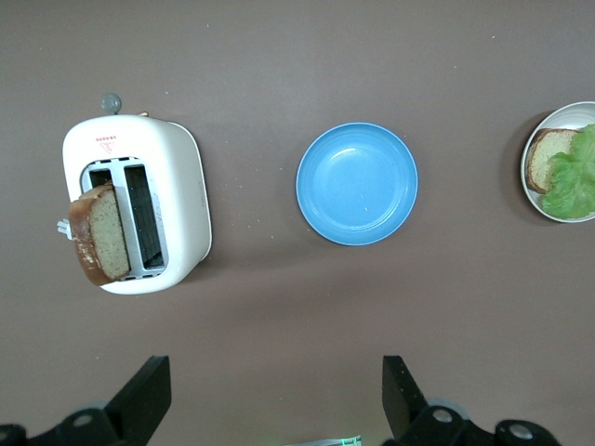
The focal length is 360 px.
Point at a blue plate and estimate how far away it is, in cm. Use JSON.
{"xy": [356, 185], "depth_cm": 60.1}
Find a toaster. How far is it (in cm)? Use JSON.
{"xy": [147, 155], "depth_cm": 42.8}
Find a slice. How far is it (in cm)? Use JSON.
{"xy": [94, 216], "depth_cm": 38.2}
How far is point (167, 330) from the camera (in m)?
0.64
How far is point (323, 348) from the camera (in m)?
0.66
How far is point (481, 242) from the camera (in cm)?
63.6
